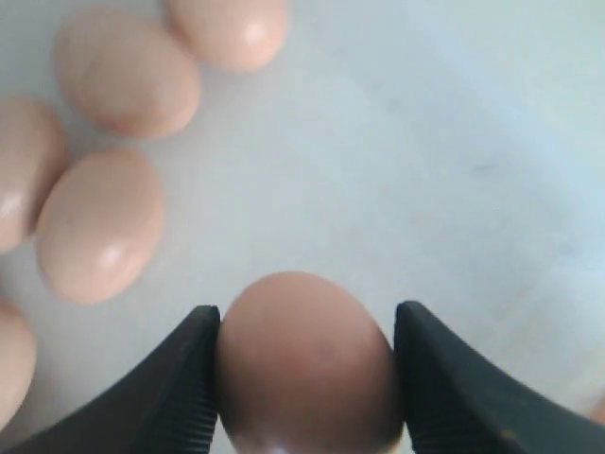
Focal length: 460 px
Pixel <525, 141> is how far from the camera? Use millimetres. 216 mm.
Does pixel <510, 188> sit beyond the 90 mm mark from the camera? Yes.
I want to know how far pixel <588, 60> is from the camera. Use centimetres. 21.8 cm.
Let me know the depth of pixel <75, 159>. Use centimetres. 20.4 cm.
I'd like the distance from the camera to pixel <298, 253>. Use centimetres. 21.1 cm.
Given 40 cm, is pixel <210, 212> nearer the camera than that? Yes.
